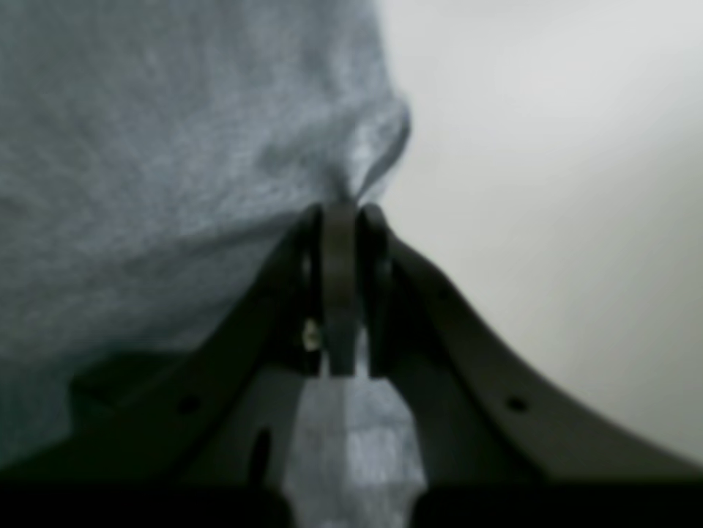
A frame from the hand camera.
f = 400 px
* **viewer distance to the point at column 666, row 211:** 16.3 centimetres.
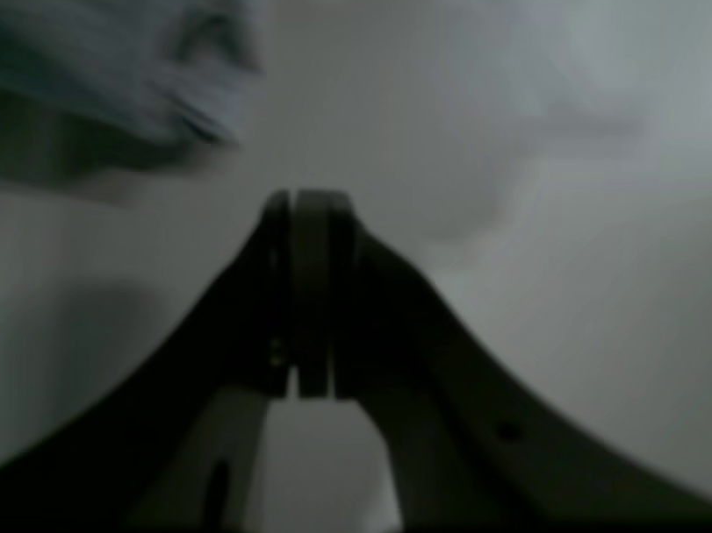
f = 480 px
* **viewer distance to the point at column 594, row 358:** 16.7 centimetres.
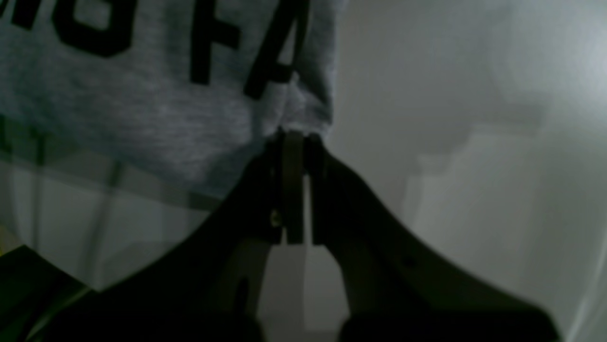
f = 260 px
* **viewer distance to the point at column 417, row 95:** 11.4 centimetres.
